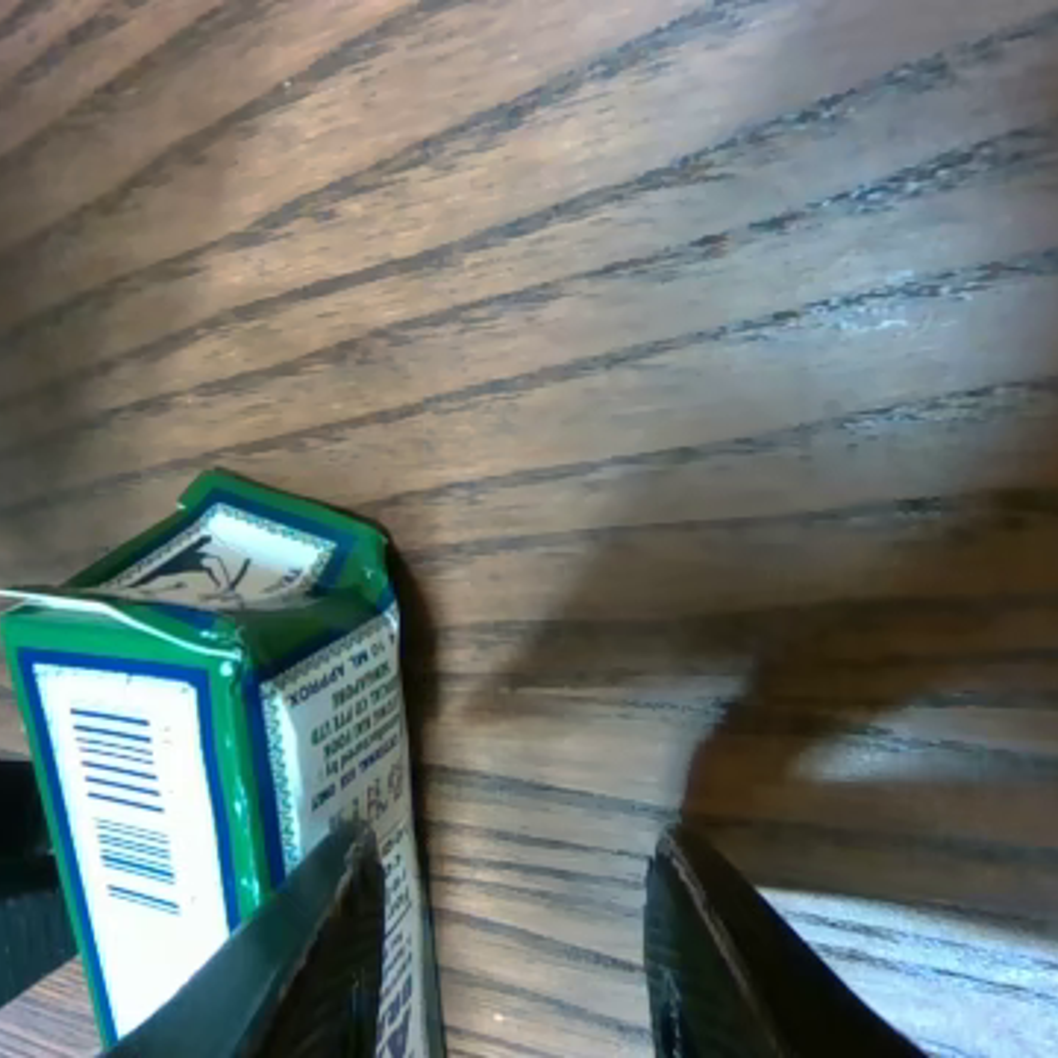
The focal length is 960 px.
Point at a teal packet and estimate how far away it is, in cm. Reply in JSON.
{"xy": [207, 656], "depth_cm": 8.0}
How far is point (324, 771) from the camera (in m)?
0.089
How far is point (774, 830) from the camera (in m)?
0.094
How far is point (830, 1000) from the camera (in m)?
0.060
